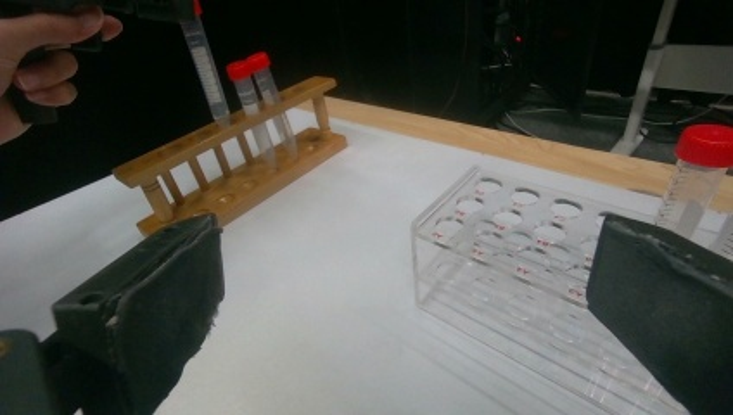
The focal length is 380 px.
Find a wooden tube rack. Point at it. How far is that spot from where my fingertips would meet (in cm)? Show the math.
Where the fingertips would meet: at (395, 228), depth ≈ 11.2 cm
Wooden tube rack: at (225, 196), depth ≈ 38.9 cm
Forward = object depth − fingertip depth = 38.9 − 11.2 = 27.7 cm
Right of the fingertips ≈ -15.4 cm
Down from the fingertips ≈ -1.7 cm
Distance = √(forward² + right² + down²) = √(27.7² + (-15.4)² + (-1.7)²) = 31.7 cm
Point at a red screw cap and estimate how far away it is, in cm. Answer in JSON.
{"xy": [704, 149], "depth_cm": 15.0}
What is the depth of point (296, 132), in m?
0.53
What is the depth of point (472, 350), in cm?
22.8
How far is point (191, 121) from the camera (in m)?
1.15
